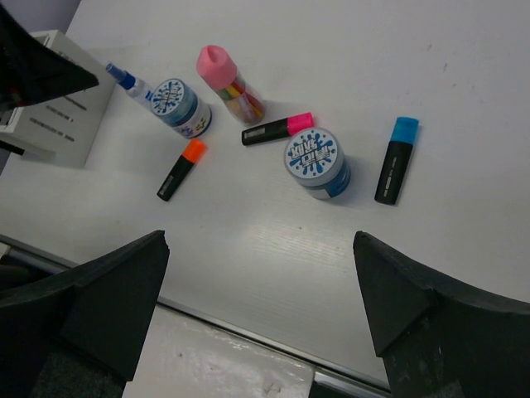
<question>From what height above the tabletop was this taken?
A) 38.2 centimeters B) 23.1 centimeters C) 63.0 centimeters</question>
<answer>A</answer>
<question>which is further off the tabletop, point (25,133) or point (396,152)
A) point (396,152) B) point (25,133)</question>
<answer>B</answer>
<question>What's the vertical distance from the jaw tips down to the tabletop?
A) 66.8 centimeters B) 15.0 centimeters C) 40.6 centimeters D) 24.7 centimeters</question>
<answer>D</answer>
